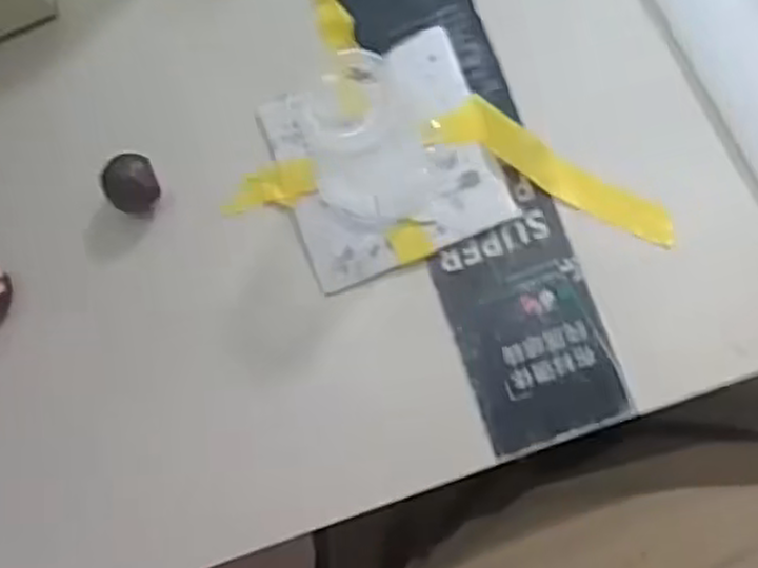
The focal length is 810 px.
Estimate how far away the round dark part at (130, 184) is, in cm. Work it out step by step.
Edge pixels: (130, 151), (130, 215)
True size ≈ 2.8 cm
Apparent size = 215 − 151 = 64 px
Depth = focal length × true size ÷ apparent size = 810 × 2.8 ÷ 64 = 35.4 cm
